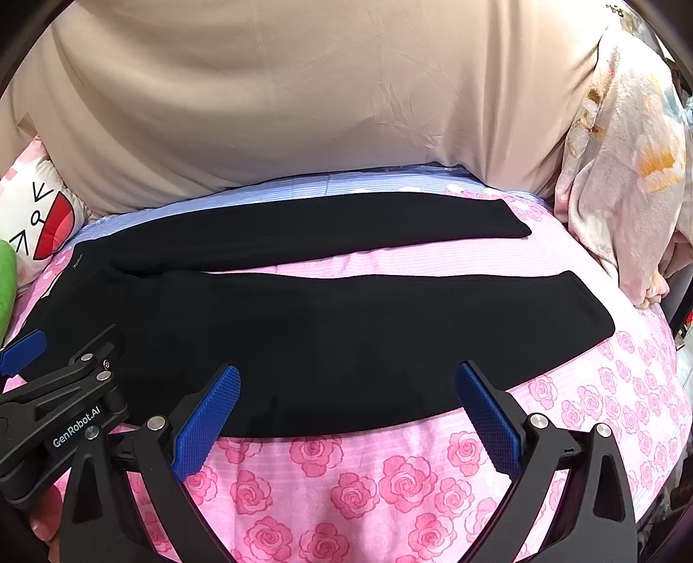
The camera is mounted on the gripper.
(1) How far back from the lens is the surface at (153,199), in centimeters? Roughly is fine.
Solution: From the lens, the surface at (153,199) is about 48 centimeters away.
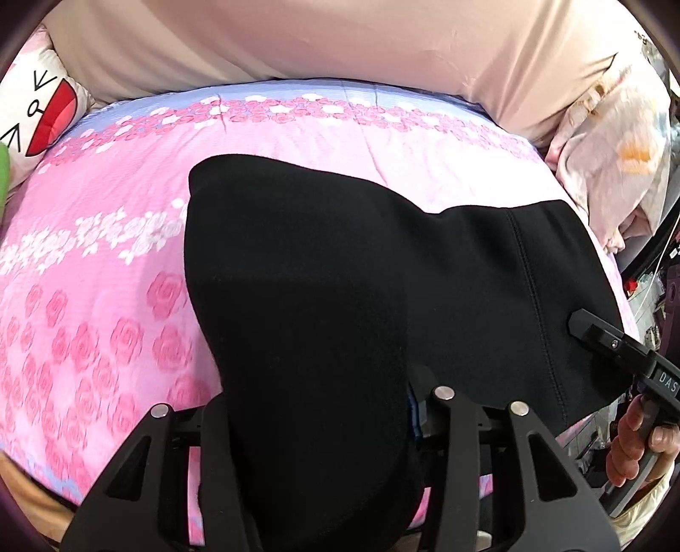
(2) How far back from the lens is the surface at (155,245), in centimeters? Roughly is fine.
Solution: From the lens, the surface at (155,245) is about 19 centimeters away.
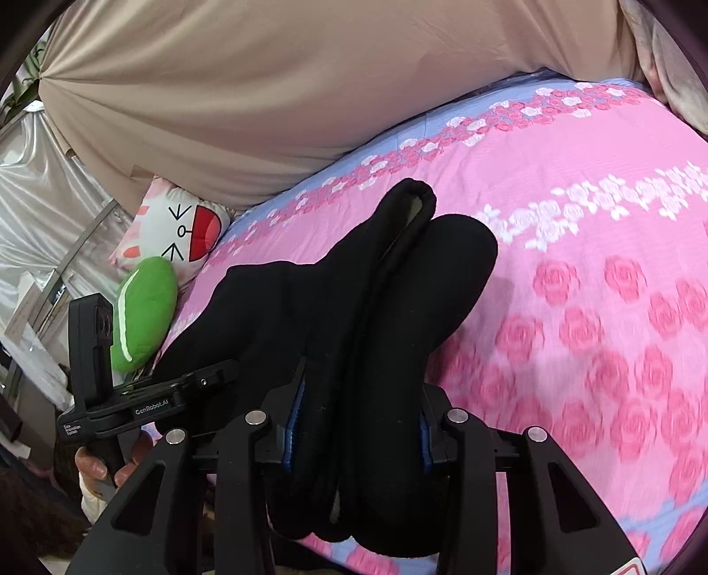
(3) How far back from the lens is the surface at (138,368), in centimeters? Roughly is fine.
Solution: From the lens, the surface at (138,368) is about 61 centimeters away.
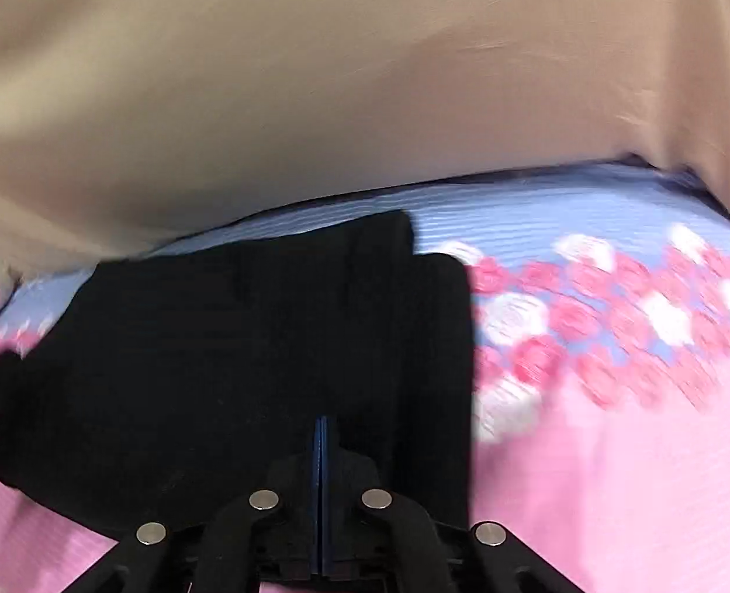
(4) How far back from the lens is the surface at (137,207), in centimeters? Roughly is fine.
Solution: From the lens, the surface at (137,207) is about 28 centimeters away.
